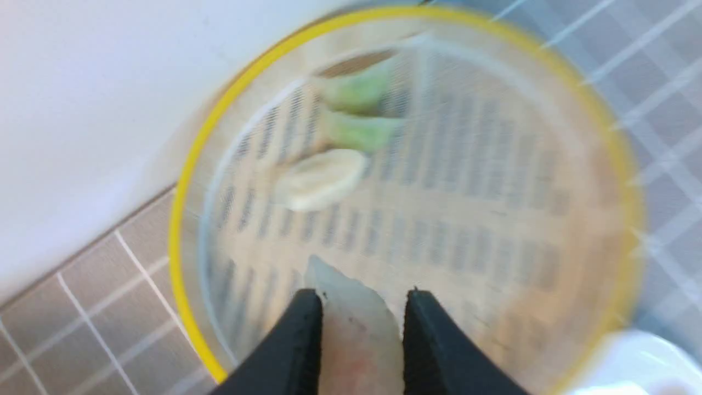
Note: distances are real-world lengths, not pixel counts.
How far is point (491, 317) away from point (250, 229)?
6.51 inches

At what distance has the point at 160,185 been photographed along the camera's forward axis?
1.185 feet

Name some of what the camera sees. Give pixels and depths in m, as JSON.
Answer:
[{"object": "pale dumpling", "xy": [356, 334], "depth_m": 0.110}]

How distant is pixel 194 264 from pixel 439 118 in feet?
0.625

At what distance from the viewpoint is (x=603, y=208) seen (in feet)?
0.949

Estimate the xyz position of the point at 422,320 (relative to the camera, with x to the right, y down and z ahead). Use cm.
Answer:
(1.4, 2.3, 9.7)

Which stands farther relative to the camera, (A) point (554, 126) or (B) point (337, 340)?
(A) point (554, 126)

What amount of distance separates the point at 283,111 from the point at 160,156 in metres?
0.091

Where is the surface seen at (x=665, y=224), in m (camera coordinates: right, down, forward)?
(0.223, 0.014, 0.355)

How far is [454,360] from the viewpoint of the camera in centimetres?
8.3

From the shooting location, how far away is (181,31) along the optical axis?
25.5 cm

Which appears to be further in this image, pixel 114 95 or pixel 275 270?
pixel 275 270

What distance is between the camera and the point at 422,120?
346mm

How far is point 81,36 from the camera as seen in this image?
0.716 ft

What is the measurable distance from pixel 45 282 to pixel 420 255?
0.259 m

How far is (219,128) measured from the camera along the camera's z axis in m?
0.324

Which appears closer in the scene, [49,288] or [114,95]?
[114,95]

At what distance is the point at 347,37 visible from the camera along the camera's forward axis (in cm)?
32.5
